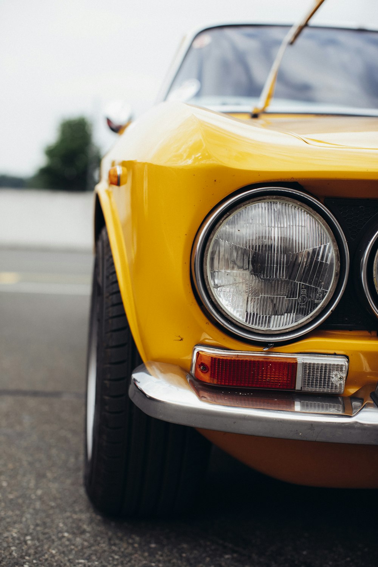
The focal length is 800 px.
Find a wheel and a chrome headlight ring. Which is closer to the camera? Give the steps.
Wheel: at (121, 427), depth ≈ 121.3 cm
Chrome headlight ring: at (228, 214), depth ≈ 103.6 cm
Depths: 103.6 < 121.3
Answer: chrome headlight ring
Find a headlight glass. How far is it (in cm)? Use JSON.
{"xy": [271, 264], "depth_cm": 103.5}
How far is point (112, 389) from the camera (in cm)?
120.4
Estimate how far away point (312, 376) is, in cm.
103.6
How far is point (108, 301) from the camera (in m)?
1.231
